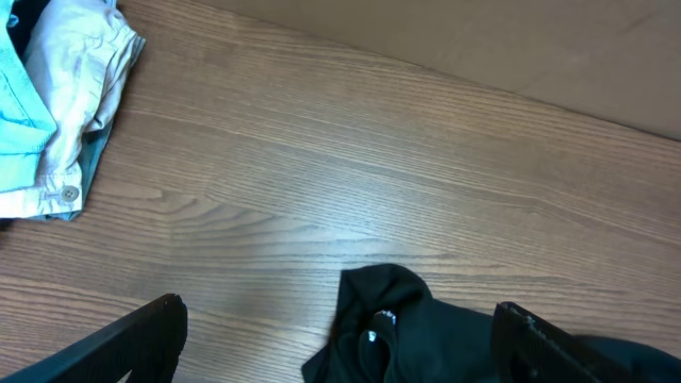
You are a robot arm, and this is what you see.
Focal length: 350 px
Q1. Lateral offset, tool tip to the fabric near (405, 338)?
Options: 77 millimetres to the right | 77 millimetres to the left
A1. 77 millimetres to the right

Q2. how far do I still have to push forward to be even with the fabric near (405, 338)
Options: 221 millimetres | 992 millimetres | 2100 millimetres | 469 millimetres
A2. 221 millimetres

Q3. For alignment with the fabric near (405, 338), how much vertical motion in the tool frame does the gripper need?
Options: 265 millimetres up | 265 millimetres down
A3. 265 millimetres down

